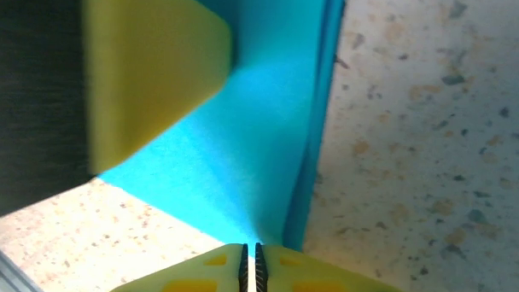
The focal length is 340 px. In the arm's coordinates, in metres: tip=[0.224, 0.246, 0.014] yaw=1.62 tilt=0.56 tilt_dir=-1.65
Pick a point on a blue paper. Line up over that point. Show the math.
Blue paper: pixel (231, 170)
Going straight down, the gripper lands at: (266, 242)
Gap right in the image ~ -0.011 m
Gap up in the image ~ 0.023 m
Image right, in the arm's axes = (cos(yaw), sin(yaw)) = (cos(1.62), sin(1.62)) = (-0.049, 0.999)
Image up, in the arm's axes = (-sin(yaw), cos(yaw)) = (-0.999, -0.049)
Move = gap right * image right + gap up * image up = -0.011 * (-0.049, 0.999) + 0.023 * (-0.999, -0.049) = (-0.022, -0.012) m
Target = tip + move = (0.224, 0.246) + (-0.022, -0.012) = (0.202, 0.234) m
Distance to move = sqrt((-0.022)**2 + (-0.012)**2) = 0.025 m
Lined up to begin with (within 0.02 m)? 0.025 >= 0.02, so no
